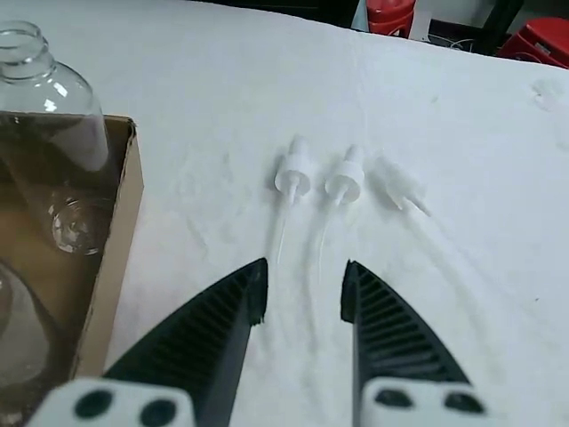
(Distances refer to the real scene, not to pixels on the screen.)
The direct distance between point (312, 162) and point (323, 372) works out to 14.7cm.
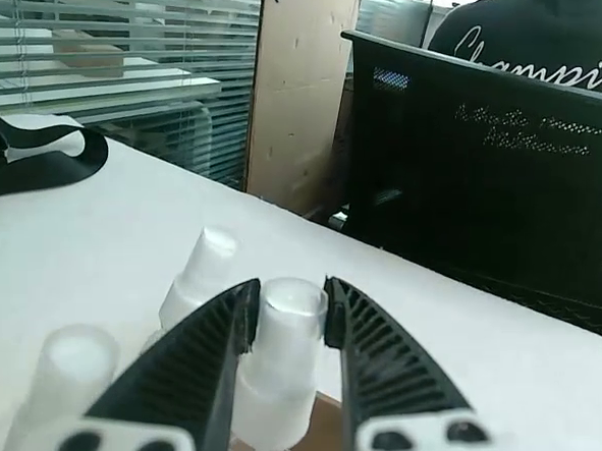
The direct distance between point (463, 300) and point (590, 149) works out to 21.2cm.
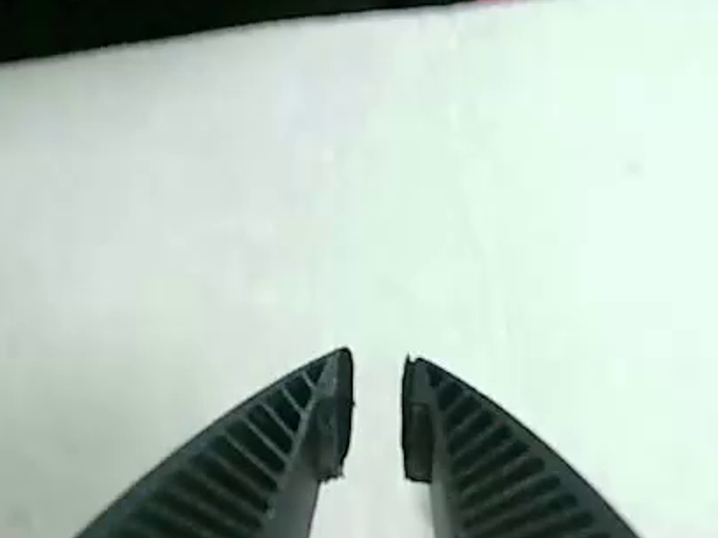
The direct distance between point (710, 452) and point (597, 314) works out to 6.6cm.
